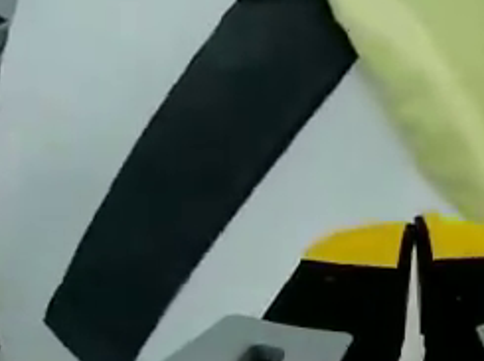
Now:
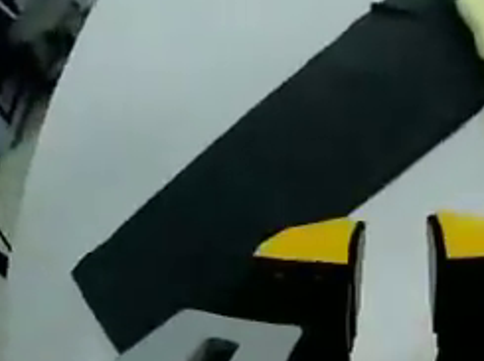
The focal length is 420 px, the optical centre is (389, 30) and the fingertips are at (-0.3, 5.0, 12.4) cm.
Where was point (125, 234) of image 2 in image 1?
[76, 271]
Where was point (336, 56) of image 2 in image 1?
[213, 54]
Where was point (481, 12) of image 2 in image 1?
out of view
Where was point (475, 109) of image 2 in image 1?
[340, 75]
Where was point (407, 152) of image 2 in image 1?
[285, 133]
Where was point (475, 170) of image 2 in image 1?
[353, 136]
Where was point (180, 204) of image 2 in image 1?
[113, 229]
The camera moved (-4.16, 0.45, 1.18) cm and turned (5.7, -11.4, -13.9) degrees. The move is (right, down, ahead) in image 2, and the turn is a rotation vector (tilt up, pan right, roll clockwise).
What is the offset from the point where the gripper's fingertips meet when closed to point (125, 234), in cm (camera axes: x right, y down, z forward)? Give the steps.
Match in image 1: (76, 271)
Lens distortion: too large to triangulate
Depth ~ 20.4 cm
Right of the camera ~ -16.8 cm
Down from the camera ~ 13.0 cm
Offset = (right, down, depth) - fingertips = (-16.8, 13.0, 20.4) - (-0.3, 5.0, 12.4) = (-16.5, 8.0, 8.0) cm
Would the fingertips close on that exact spot? no
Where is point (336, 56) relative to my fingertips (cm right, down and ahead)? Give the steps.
Match in image 1: (213, 54)
Lens distortion: too large to triangulate
Depth ~ 32.5 cm
Right of the camera = (x - centre x) * depth / focal length = (336 - 389) * 32.5 / 420 = -4.1 cm
Down from the camera = (y - centre y) * depth / focal length = (56 - 30) * 32.5 / 420 = 2.0 cm
Offset = (right, down, depth) - fingertips = (-4.1, 2.0, 32.5) - (-0.3, 5.0, 12.4) = (-3.8, -3.0, 20.1) cm
Would the fingertips close on that exact spot? no
